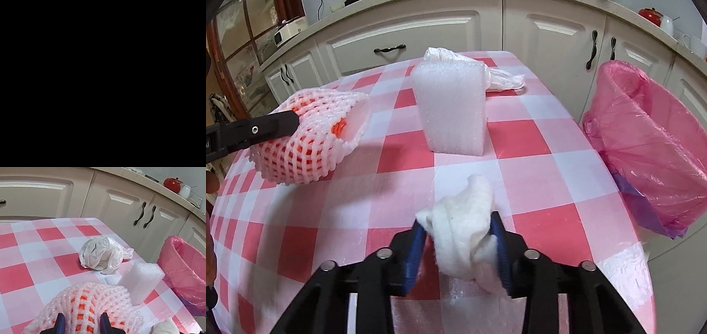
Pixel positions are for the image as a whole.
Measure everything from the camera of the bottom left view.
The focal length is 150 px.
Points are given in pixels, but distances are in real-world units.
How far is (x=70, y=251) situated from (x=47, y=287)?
0.369 ft

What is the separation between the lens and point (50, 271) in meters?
0.251

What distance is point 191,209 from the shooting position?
0.722 metres

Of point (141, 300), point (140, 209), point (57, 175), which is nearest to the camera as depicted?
point (141, 300)

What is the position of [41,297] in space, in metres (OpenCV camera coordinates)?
(-0.091, 0.069, 0.202)

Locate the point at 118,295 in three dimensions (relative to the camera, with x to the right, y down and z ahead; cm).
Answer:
(1.6, 4.5, 14.9)

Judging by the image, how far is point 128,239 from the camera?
77.8cm

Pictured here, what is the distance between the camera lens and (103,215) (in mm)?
643

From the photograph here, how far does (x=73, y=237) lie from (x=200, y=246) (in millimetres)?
694

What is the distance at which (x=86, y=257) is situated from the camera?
0.883 ft

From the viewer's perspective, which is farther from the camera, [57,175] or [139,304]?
[57,175]

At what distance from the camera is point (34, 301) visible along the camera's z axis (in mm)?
193

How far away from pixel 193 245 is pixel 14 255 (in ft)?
2.764

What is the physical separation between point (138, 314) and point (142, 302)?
13.5 centimetres

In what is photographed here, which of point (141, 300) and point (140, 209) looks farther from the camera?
point (140, 209)

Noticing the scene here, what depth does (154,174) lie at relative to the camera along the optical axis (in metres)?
1.165

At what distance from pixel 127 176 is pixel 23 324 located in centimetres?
56.9

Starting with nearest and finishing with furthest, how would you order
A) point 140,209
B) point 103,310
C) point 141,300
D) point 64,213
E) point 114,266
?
1. point 103,310
2. point 141,300
3. point 114,266
4. point 64,213
5. point 140,209

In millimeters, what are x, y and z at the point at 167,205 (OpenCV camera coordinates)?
(329, -242, 700)

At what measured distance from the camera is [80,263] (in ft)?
0.968

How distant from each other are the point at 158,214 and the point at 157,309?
22.79 inches

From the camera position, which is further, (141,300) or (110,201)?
(110,201)

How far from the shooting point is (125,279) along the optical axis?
225 millimetres
